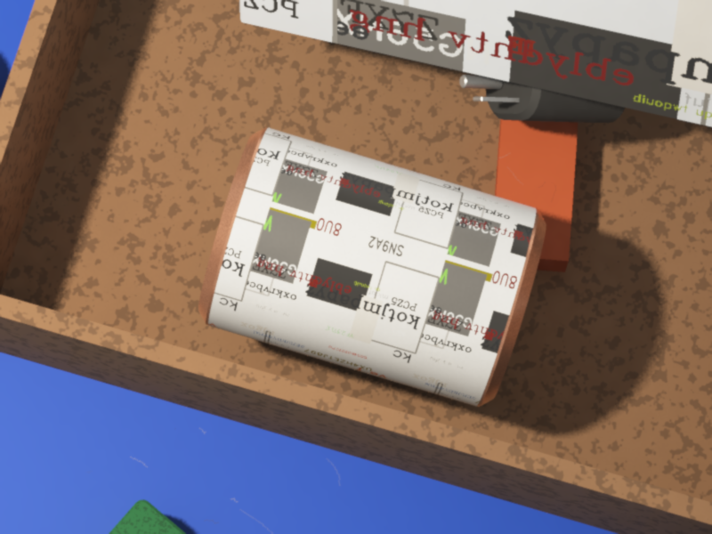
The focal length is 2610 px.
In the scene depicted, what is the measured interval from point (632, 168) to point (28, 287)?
0.767 ft

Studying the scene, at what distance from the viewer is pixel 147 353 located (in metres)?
0.906

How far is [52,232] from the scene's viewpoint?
99.1 cm

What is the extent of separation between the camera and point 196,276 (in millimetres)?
986

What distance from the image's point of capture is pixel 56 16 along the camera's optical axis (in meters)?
0.944

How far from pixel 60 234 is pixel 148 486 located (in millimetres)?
102

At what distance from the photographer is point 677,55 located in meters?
0.895

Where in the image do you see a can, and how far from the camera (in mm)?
(372, 267), 900 mm

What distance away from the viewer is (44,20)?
0.935m

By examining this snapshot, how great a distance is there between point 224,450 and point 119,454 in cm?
3.9

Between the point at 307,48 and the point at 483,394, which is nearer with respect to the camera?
the point at 483,394

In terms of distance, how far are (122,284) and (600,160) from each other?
0.616 feet

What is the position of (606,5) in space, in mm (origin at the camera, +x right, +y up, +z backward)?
(85, 89, -888)

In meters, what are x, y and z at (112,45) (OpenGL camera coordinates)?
(-0.094, 0.085, -1.008)

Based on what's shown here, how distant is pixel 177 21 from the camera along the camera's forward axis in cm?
101.0

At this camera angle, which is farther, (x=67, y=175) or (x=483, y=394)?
(x=67, y=175)

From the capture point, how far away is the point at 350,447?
956 mm
